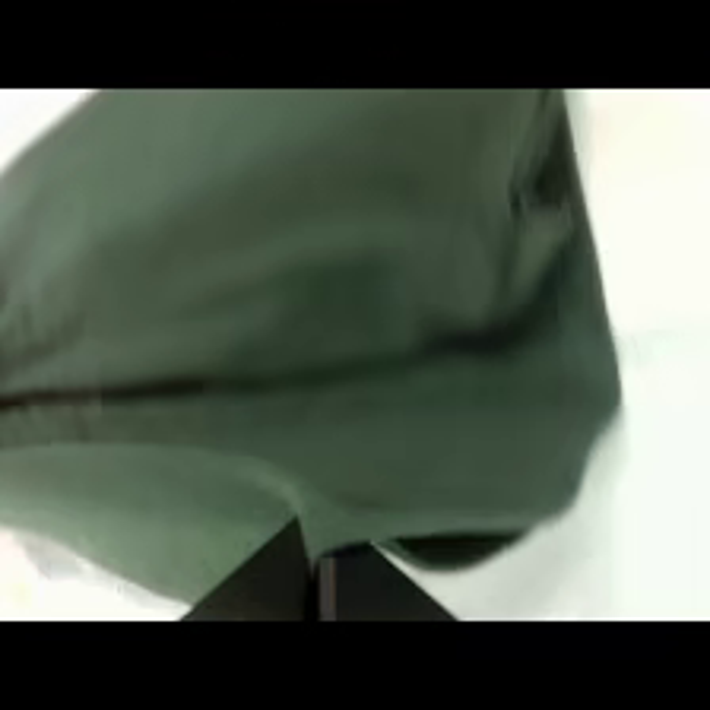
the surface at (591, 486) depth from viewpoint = 9.8 inches
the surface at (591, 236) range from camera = 8.8 inches
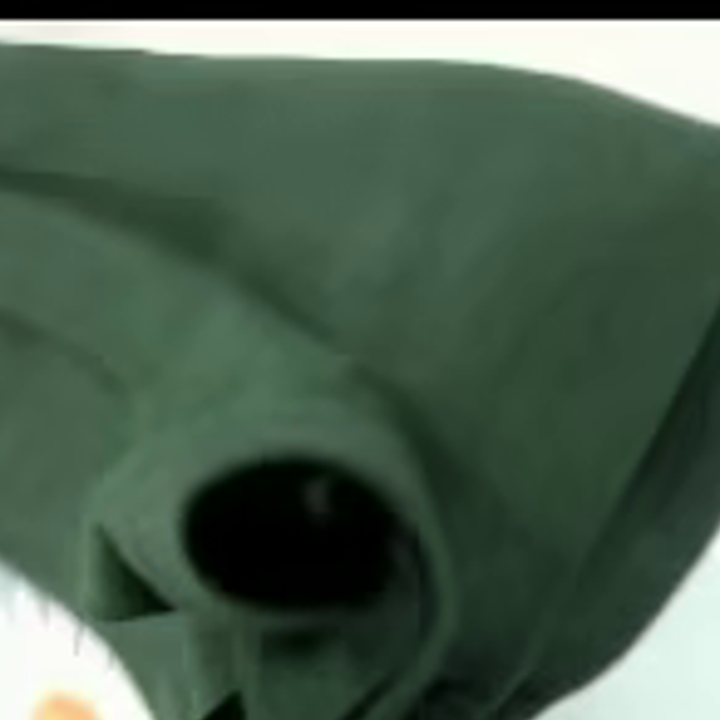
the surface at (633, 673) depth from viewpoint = 12.7 inches
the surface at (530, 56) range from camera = 12.2 inches
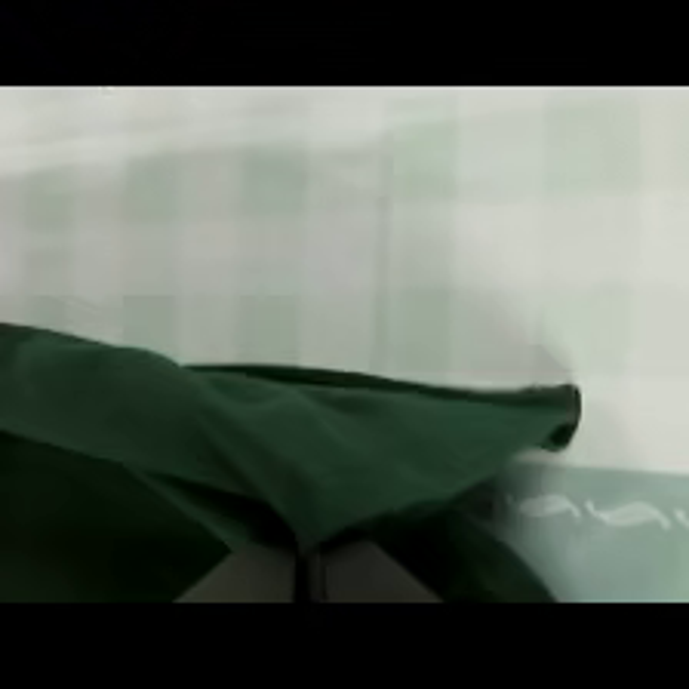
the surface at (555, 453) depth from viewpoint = 12.6 inches
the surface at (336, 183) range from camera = 14.5 inches
